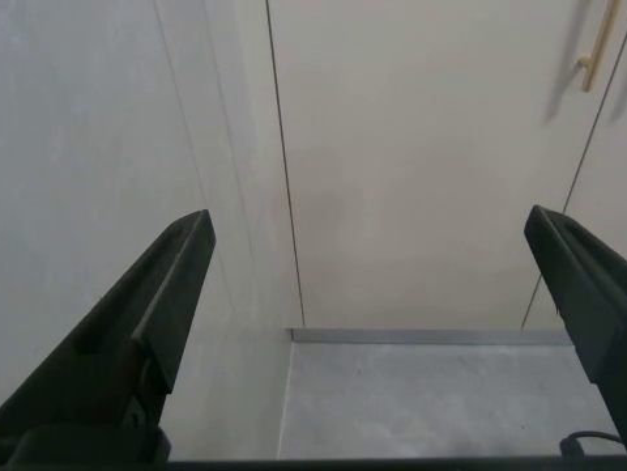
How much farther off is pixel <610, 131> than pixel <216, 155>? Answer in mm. 134
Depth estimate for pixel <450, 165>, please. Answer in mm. 530
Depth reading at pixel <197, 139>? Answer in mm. 321
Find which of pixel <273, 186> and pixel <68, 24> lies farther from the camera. pixel <273, 186>
